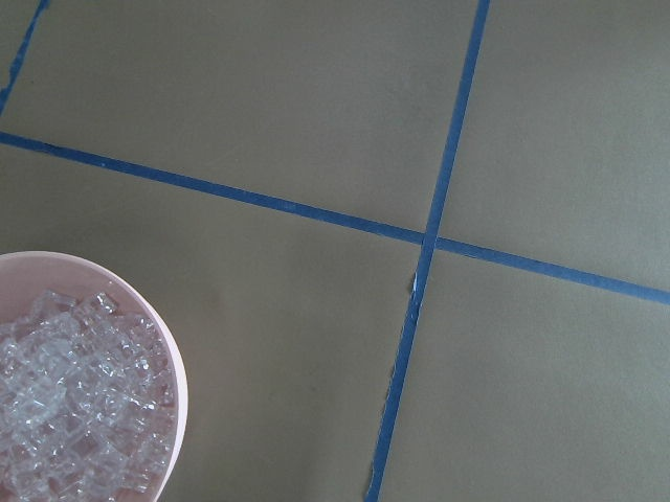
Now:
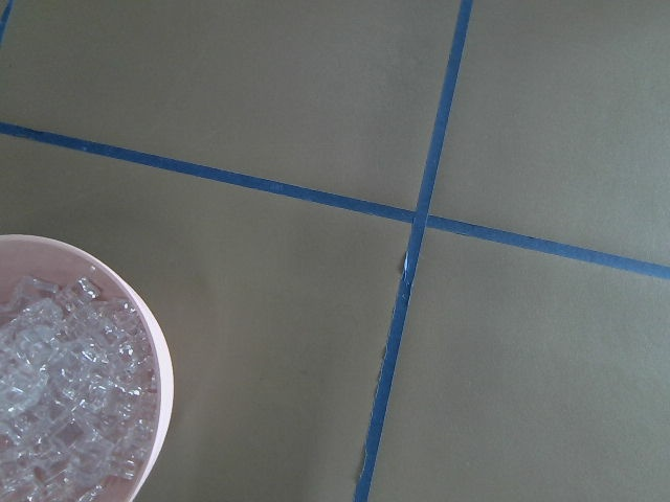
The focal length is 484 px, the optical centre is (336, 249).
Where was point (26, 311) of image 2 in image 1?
[45, 324]
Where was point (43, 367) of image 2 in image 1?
[61, 380]
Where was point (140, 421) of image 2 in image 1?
[154, 435]
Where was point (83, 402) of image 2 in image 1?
[99, 415]
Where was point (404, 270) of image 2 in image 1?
[413, 290]
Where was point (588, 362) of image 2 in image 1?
[592, 385]
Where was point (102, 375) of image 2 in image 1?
[117, 389]
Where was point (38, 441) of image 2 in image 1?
[53, 453]
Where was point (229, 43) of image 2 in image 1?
[246, 65]
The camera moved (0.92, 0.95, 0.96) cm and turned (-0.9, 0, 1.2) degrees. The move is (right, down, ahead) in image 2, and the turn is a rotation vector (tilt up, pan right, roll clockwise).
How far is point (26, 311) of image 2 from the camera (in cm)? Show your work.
In image 1: (45, 324)
Lens distortion: small
Corrected for the turn = (45, 324) rotated by (0.9, 0, -1.2) degrees = (47, 322)
Parallax in x = 47 − 26 = 21 px
Pixels from centre = 47 − 336 = -289 px
Depth = (focal length × move right − pixels from centre × move ahead) ÷ parallax = (484 × 0.92 − (-289) × 0.96) ÷ 21 = (445.28 − (-277.44)) ÷ 21 = 722.72 ÷ 21 = 34.4 cm
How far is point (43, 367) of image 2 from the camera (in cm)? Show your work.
In image 1: (61, 380)
Lens distortion: small
Corrected for the turn = (61, 380) rotated by (0.9, 0, -1.2) degrees = (65, 378)
Parallax in x = 65 − 43 = 22 px
Pixels from centre = 65 − 336 = -271 px
Depth = (focal length × move right − pixels from centre × move ahead) ÷ parallax = (484 × 0.92 − (-271) × 0.96) ÷ 22 = (445.28 − (-260.16)) ÷ 22 = 705.44 ÷ 22 = 32.1 cm
